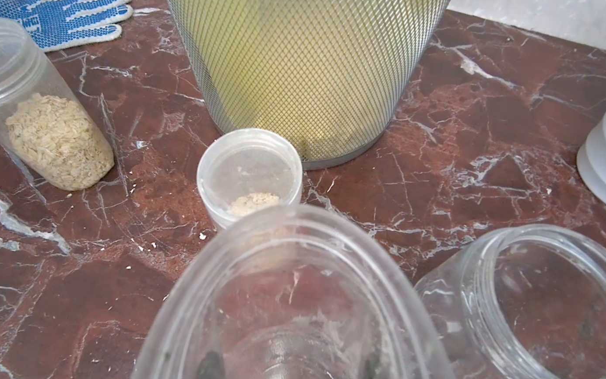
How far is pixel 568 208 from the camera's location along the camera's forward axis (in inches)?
11.48

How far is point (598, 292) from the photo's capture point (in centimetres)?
15.8

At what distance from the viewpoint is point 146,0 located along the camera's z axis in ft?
1.38

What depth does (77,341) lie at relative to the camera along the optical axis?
213 mm

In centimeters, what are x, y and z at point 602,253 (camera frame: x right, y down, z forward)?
(15.0, 3.0, 15.6)

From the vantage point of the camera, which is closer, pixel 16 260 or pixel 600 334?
pixel 600 334

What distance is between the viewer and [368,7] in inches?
6.49

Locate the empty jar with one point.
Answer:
[286, 343]

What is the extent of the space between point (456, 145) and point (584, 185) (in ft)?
0.40

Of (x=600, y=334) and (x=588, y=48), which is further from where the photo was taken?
(x=588, y=48)

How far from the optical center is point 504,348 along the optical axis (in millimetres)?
137

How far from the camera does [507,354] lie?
0.446 feet

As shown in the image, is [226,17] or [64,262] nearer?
[226,17]

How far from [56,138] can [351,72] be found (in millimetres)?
234

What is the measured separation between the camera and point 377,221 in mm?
274

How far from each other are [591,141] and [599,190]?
4.3 cm

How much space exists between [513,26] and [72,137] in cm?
53.6

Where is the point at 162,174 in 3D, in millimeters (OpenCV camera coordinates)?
(-141, -14, 286)
